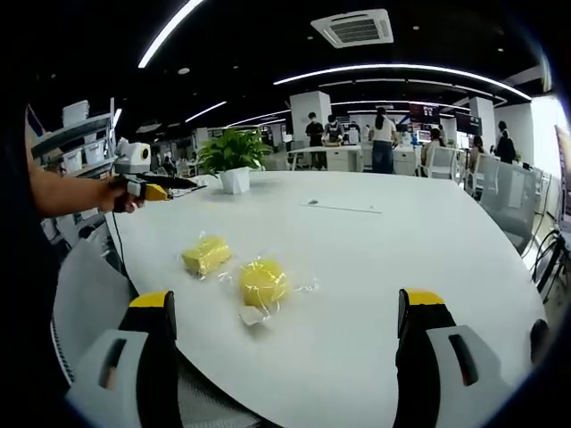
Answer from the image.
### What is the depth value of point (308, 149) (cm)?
351.1 centimeters

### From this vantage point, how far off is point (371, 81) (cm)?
368.2 centimeters

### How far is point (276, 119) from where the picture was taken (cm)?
538.0 centimeters

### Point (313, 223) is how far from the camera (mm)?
528 millimeters

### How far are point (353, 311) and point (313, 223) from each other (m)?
0.317 meters

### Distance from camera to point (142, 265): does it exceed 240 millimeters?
yes

